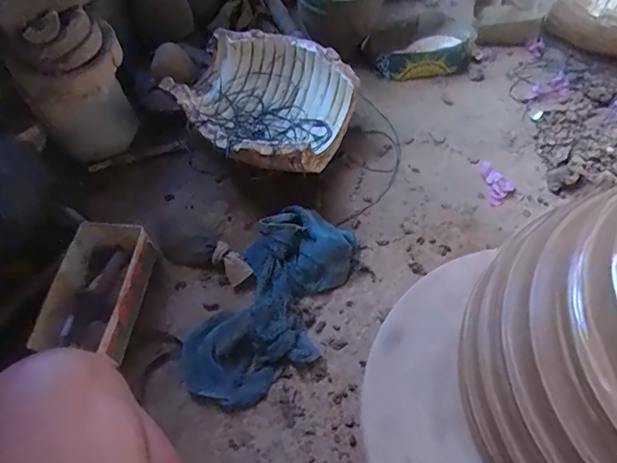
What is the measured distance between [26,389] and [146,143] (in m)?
0.71

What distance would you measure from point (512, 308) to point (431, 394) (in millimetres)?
226

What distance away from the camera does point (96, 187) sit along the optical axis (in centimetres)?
102.7

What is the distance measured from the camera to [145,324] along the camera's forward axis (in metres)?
0.80

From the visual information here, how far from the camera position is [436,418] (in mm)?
494

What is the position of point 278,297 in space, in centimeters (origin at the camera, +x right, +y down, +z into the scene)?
(-5.3, 11.6, 82.0)

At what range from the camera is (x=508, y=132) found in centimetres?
103.7

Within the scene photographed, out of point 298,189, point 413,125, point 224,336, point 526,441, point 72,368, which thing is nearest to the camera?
point 526,441

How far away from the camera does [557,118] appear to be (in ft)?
3.39

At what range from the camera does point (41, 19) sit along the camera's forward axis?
2.620 feet

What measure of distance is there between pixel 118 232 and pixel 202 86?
1.179 ft

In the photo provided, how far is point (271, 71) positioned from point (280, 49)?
2.00 inches

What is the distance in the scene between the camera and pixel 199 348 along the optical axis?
2.614ft

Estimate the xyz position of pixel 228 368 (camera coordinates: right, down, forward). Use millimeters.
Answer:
(-134, 228, 781)

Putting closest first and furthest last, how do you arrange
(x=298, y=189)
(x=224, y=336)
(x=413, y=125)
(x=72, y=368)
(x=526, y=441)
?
(x=526, y=441) < (x=72, y=368) < (x=224, y=336) < (x=298, y=189) < (x=413, y=125)

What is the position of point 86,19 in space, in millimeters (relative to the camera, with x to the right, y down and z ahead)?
(-380, -364, 803)

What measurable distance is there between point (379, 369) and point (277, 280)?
33.4 centimetres

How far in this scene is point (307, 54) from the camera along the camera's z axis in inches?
38.10

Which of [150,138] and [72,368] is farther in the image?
[150,138]

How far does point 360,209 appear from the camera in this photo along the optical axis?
0.95m

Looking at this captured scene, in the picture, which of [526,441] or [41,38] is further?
[41,38]

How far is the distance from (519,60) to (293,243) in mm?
760

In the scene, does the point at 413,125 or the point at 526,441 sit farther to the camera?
the point at 413,125
